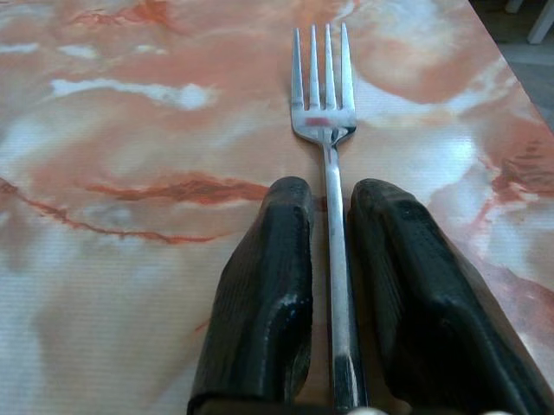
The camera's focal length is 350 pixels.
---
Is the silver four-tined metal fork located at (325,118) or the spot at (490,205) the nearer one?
the spot at (490,205)

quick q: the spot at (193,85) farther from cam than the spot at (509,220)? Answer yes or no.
yes

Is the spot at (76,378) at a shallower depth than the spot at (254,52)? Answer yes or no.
yes

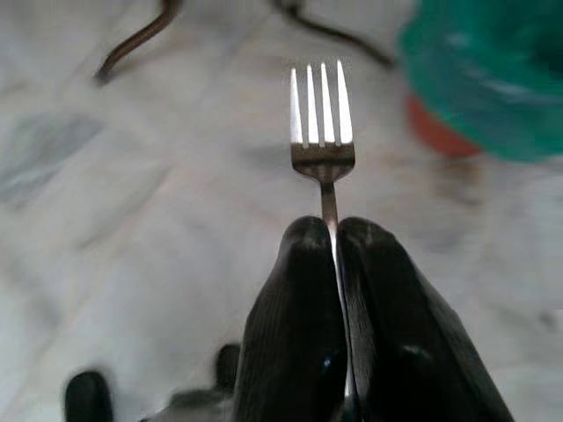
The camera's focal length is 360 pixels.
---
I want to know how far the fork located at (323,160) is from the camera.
approx. 12.1 cm

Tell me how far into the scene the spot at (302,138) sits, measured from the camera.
approx. 12.4 cm

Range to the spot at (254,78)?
approx. 78.8 cm

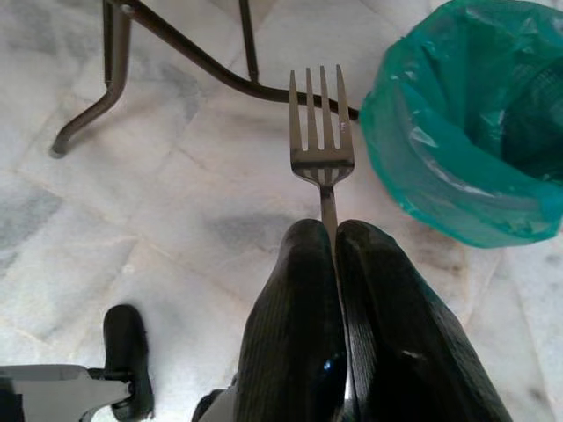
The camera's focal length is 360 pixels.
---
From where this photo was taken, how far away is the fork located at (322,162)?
approx. 12.9 cm

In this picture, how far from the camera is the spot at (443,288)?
approx. 64.6 cm

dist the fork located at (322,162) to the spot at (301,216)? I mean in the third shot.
approx. 54.3 cm

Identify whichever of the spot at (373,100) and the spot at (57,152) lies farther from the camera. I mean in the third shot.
the spot at (57,152)

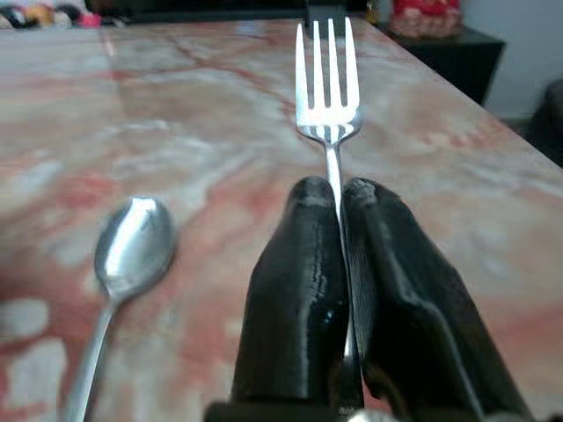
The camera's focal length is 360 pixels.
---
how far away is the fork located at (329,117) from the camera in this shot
approx. 13.4 cm

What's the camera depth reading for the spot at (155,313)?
approx. 15.2 cm

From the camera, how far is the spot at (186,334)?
approx. 14.4 cm

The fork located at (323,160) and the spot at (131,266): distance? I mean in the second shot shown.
approx. 63.6 cm

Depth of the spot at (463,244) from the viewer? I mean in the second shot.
approx. 76.4 cm

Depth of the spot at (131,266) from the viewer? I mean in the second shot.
approx. 66.7 cm

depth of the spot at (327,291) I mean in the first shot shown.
approx. 9.0 cm

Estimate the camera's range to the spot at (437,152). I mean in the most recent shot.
approx. 27.2 cm

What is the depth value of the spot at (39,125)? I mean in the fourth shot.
approx. 34.3 cm

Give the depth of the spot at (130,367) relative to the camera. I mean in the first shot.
approx. 8.5 cm

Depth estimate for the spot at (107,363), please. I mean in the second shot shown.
approx. 62.8 cm

